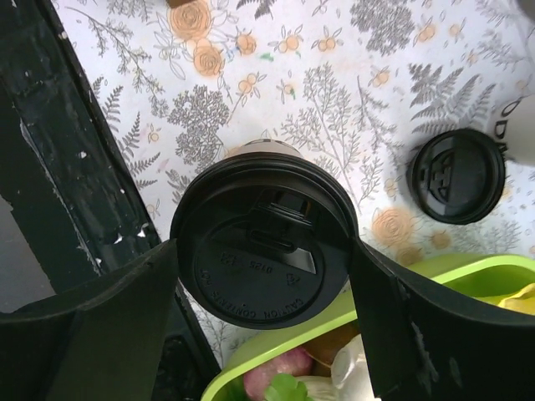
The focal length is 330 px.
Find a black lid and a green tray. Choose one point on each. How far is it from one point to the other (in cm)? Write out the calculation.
Black lid: at (456, 175), depth ≈ 32.1 cm
Green tray: at (480, 283), depth ≈ 33.0 cm
Gap in the image plane ≈ 11.4 cm
Depth gap = 33.0 - 32.1 = 0.9 cm
Straight-line distance = √(gap in the image plane² + depth gap²) = √(11.4² + 0.9²) = 11.4 cm
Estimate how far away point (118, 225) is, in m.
0.345
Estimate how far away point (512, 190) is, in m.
0.345
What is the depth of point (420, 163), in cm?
30.9
